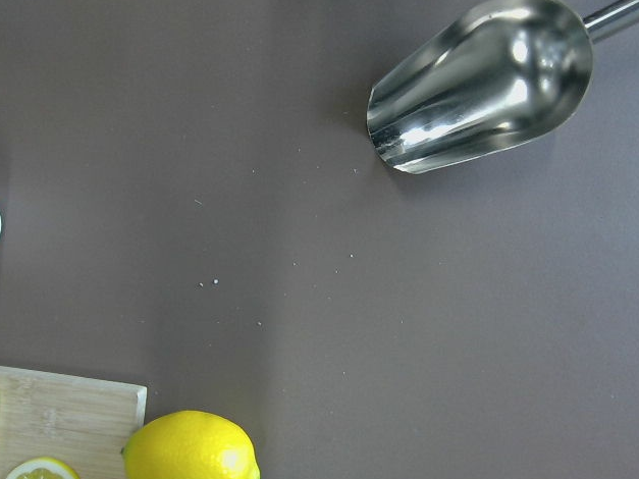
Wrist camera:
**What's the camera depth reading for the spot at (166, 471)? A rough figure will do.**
I'd estimate 31 cm.

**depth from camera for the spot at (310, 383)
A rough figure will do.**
Maybe 35 cm.

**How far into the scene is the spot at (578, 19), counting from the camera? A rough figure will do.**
Estimated at 31 cm.

